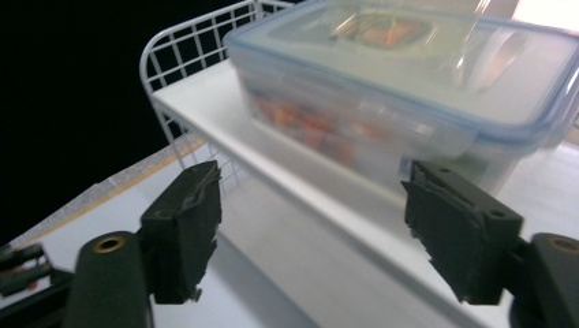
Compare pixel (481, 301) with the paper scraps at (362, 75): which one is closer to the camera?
I don't see any paper scraps in this image.

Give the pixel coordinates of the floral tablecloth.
The camera can't see the floral tablecloth from here.

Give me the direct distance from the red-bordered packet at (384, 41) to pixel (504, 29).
I'd need a view that shows the red-bordered packet, and this one doesn't.

